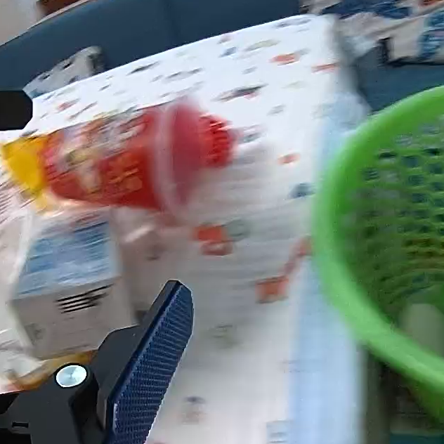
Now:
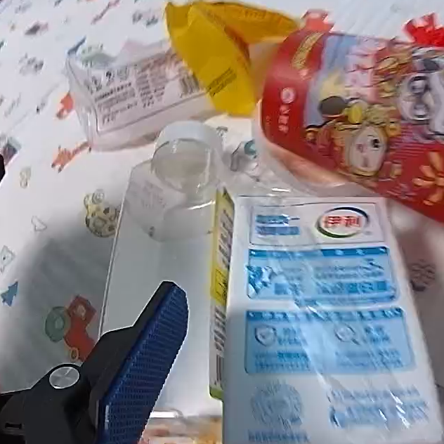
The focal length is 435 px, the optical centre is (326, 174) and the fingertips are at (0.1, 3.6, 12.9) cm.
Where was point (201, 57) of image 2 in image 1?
[26, 173]
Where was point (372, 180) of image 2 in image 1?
[98, 193]
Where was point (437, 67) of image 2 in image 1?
[115, 118]
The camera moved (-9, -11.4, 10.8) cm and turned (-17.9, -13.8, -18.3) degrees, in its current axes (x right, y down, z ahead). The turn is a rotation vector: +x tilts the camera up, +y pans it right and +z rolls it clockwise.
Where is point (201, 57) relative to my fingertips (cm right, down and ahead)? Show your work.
Same point in image 1: (26, 173)
Lens distortion: too large to triangulate
Depth: about 26.0 cm
Right of the camera: about -7.9 cm
Down from the camera: about -7.4 cm
Offset = (right, down, depth) - fingertips = (-7.9, -7.4, 26.0) - (0.1, 3.6, 12.9) = (-8.0, -11.0, 13.1) cm
Would closing now pinch that exact spot? no
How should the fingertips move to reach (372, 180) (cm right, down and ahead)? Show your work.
Same point in image 1: (98, 193)
Lens distortion: significant, but it mostly cancels in the depth
Corrected for the turn = (98, 193) rotated by (17.9, 13.8, 18.3) degrees = (235, 5)
Parallax in y = 5 - 180 = -175 px
Pixels from centre = 5 - 174 = -169 px
Depth = (focal length * move down - pixels from centre * move ahead) / parallax = (435 * (-11.4) - (-169) * 10.8) / (-175) = (-4959 - (-1825.2)) / (-175) = -3133.8 / (-175) = 17.9 cm
Right of the camera = (x - centre x) * depth / focal length = (372 - 326) * 17.9 / 435 = 1.9 cm
Down from the camera = (y - centre y) * depth / focal length = (180 - 174) * 17.9 / 435 = 0.2 cm
Offset = (right, down, depth) - fingertips = (1.9, 0.2, 17.9) - (0.1, 3.6, 12.9) = (1.8, -3.4, 5.0) cm
Would closing now pinch that exact spot? no
